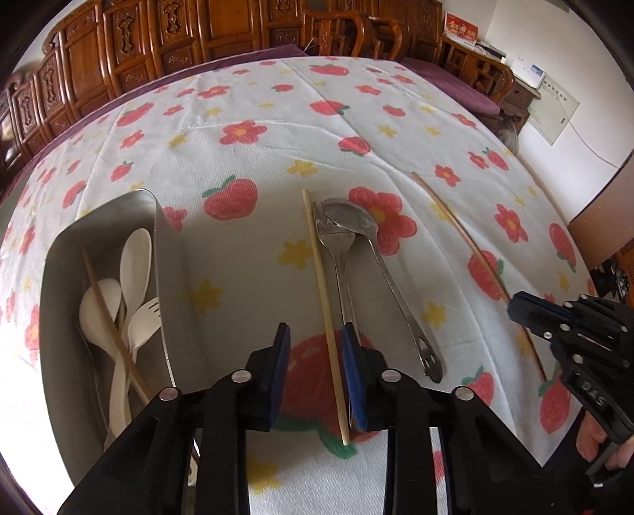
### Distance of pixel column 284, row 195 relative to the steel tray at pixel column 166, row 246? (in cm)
10.8cm.

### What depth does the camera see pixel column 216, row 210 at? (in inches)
7.5in.

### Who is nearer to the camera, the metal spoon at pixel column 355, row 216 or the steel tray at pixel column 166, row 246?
The steel tray.

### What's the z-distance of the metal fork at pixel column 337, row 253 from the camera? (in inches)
6.4in.

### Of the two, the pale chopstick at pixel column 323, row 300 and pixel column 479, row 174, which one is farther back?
Pixel column 479, row 174.

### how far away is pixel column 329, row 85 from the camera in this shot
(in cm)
31.8cm.

